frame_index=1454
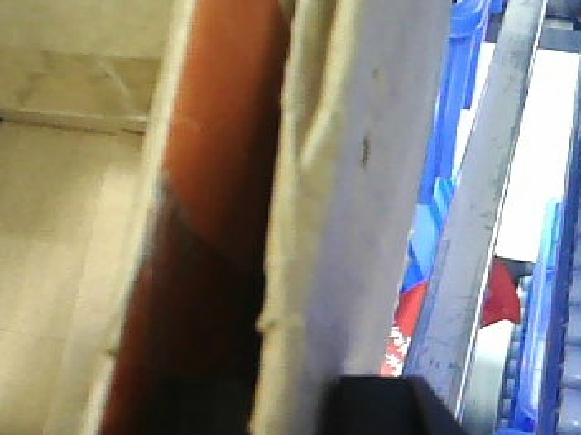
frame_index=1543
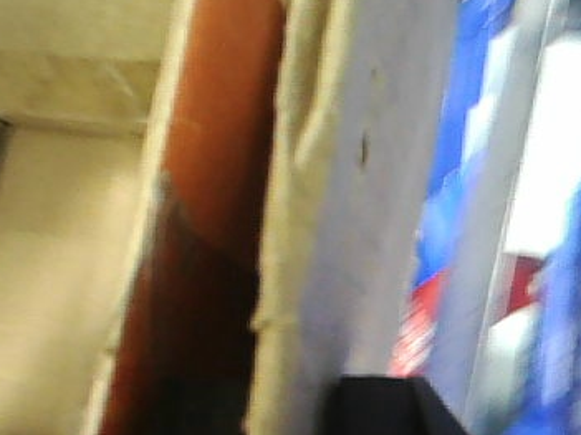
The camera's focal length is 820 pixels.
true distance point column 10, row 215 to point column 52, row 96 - 0.05 m.
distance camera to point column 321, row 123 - 0.09 m.
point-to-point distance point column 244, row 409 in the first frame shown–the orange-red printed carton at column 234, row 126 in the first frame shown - 0.05 m.
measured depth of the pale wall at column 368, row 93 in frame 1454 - 0.11 m.
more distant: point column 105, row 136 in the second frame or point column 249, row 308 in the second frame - Point column 105, row 136 in the second frame.
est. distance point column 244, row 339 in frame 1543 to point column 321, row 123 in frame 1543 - 0.06 m.
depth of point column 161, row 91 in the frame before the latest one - 0.11 m.
